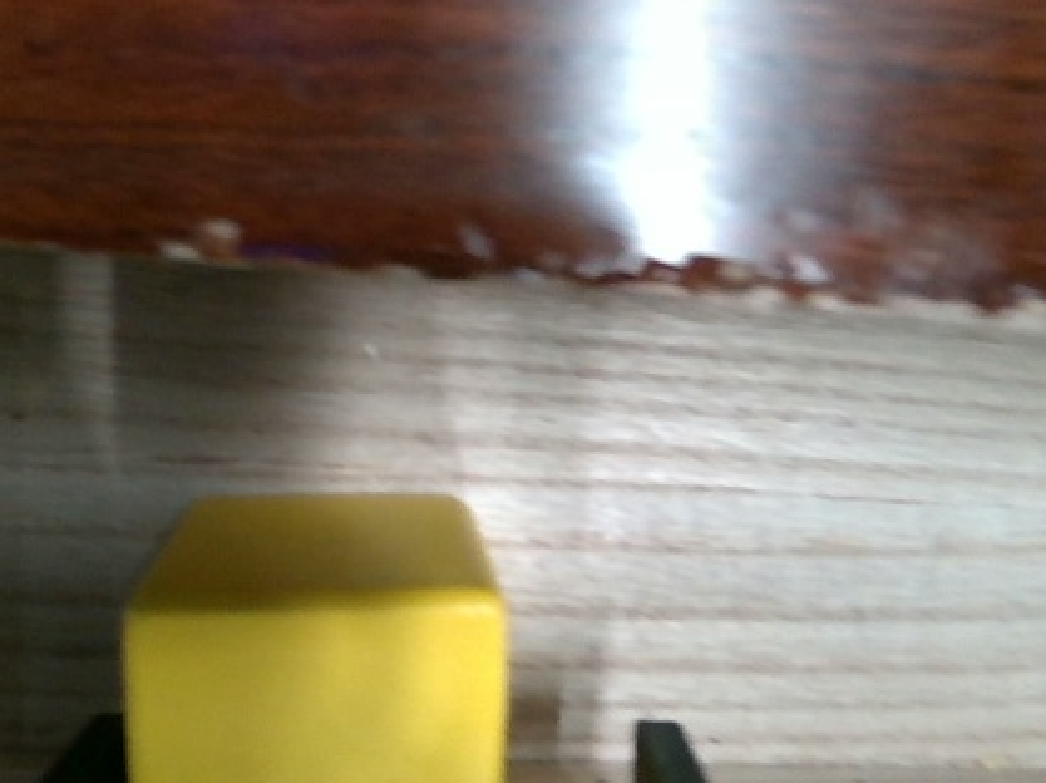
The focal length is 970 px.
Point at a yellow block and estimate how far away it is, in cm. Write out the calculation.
Location: (312, 636)
Edge pixels: (126, 720), (505, 707)
Span in pixels = sqrt((505 - 126)^2 + (720 - 707)^2) = 379 px
Real span ≈ 4.8 cm
Distance from the camera = focal length * real span / span in pixels = 970 * 4.8 / 379 = 12.3 cm
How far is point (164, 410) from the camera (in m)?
0.167
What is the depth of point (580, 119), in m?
0.080
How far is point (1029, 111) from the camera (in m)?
0.083
